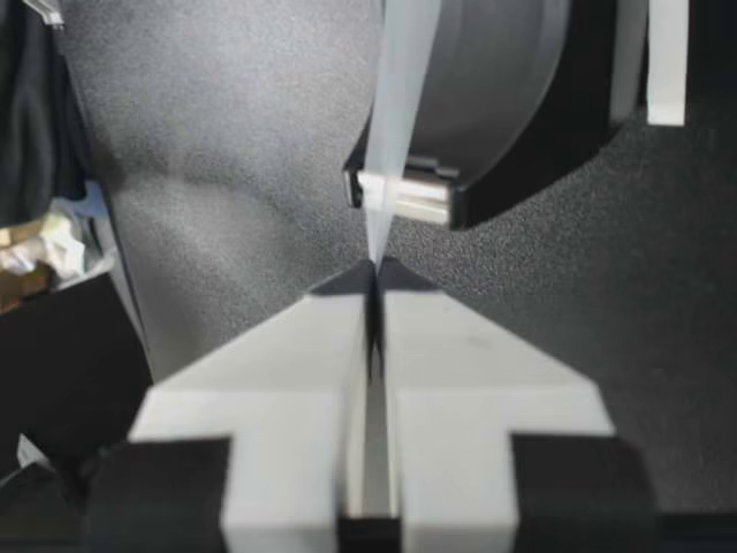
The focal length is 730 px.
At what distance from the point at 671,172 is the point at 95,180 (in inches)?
27.57

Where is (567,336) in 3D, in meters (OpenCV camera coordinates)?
(0.061, 0.015, 0.221)

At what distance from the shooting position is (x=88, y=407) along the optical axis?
8.161 ft

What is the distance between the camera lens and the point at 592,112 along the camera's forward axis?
16.1 cm

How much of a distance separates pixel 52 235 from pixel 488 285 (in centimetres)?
252.8

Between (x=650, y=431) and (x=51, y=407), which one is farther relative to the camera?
(x=51, y=407)

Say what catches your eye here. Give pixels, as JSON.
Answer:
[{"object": "tape strip", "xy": [399, 104]}, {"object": "cutter", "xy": [405, 198]}]

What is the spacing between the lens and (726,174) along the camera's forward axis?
17.2 centimetres

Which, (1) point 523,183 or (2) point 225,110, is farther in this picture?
(2) point 225,110

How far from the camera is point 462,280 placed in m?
0.24

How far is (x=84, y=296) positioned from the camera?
94.51 inches

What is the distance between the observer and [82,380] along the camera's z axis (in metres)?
2.45

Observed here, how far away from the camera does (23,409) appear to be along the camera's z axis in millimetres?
2354

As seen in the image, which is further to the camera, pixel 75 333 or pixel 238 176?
pixel 75 333

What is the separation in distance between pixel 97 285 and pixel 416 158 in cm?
242.6

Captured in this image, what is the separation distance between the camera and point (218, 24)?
0.28 meters

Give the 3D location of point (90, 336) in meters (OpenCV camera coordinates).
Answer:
(-0.910, 0.165, 2.430)
